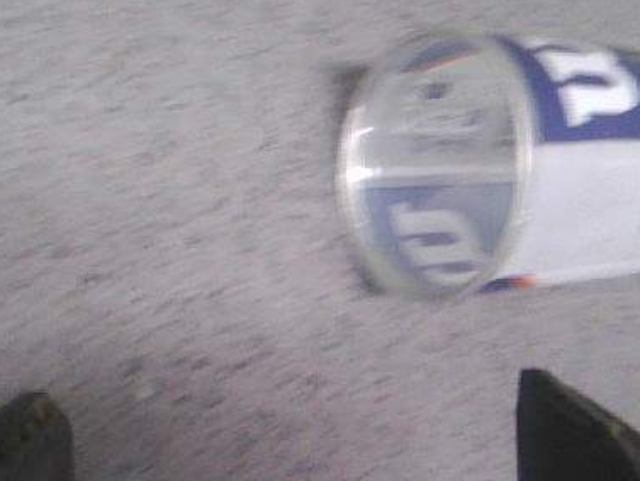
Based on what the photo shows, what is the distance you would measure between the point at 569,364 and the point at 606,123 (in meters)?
0.105

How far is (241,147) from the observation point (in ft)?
0.822

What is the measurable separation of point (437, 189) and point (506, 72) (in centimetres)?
4.5

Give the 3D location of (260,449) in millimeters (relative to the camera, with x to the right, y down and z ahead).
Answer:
(-16, 57, 227)

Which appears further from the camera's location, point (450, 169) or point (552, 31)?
point (552, 31)

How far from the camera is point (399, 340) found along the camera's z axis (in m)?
0.260

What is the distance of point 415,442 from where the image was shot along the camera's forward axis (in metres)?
0.253

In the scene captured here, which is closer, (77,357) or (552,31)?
(77,357)

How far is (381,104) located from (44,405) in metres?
0.171

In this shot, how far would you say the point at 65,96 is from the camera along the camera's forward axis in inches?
8.82

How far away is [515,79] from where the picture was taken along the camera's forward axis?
0.209m

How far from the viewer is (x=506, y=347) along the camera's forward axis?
283mm

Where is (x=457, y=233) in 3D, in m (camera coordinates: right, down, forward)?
(0.039, -0.002, 0.239)

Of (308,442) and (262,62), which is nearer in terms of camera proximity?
(308,442)

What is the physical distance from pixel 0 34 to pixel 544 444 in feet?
0.583

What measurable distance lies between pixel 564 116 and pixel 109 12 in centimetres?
12.9

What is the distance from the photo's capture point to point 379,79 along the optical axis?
0.834 ft

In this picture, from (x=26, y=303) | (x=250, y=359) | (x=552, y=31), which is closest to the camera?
(x=26, y=303)

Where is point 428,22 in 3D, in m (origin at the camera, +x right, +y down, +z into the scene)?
(0.039, -0.079, 0.306)

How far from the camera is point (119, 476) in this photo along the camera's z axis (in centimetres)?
20.5

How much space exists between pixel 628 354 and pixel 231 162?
169 millimetres

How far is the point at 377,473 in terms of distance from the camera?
0.244 meters

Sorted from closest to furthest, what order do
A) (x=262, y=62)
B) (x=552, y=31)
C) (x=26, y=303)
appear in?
(x=26, y=303) < (x=262, y=62) < (x=552, y=31)
